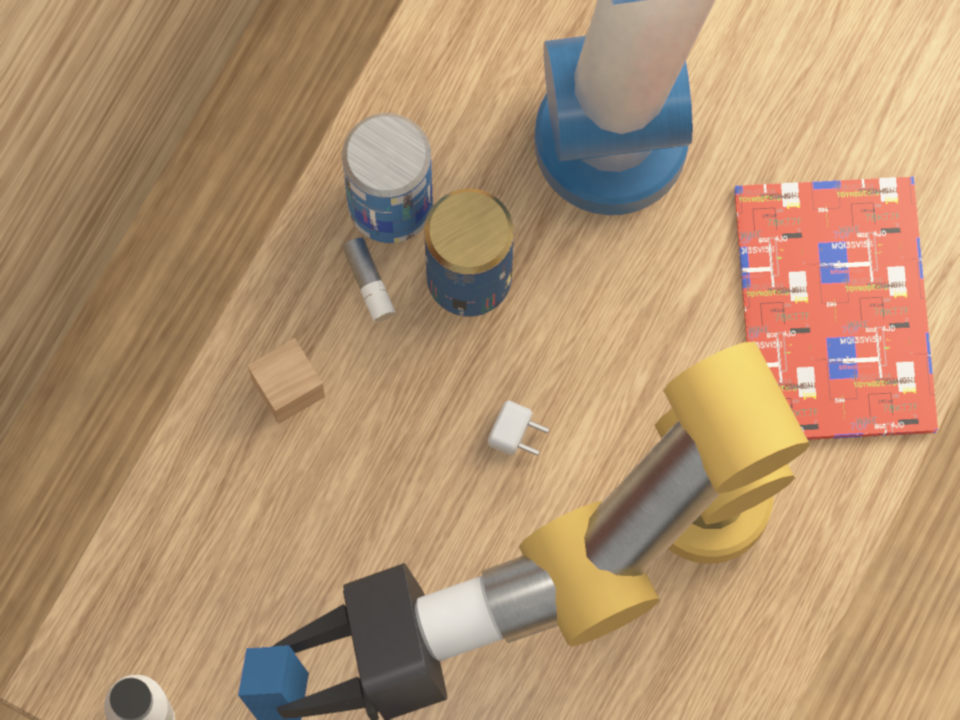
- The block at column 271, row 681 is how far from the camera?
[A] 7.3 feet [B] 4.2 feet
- A
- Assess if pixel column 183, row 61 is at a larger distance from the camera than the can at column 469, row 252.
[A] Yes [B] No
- A
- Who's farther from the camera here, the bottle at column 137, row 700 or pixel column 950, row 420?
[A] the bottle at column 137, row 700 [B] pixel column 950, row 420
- B
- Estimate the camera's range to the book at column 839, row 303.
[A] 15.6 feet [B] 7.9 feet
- B
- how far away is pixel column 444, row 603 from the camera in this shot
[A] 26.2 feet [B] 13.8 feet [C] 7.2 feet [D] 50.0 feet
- C
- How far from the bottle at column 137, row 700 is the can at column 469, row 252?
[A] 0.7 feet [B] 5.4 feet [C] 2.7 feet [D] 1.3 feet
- D
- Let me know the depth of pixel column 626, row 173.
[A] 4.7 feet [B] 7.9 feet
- B
